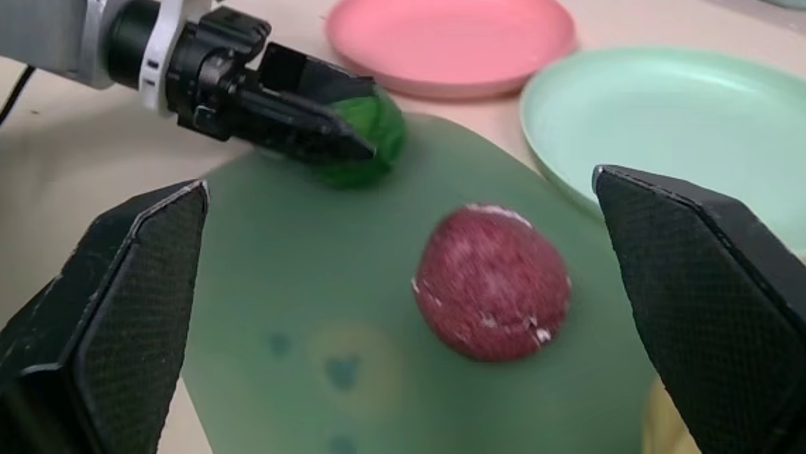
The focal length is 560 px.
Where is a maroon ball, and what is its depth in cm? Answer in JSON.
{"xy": [492, 285], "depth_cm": 20.1}
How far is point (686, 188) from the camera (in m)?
0.08
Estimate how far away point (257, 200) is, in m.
0.31
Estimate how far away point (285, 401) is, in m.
0.22
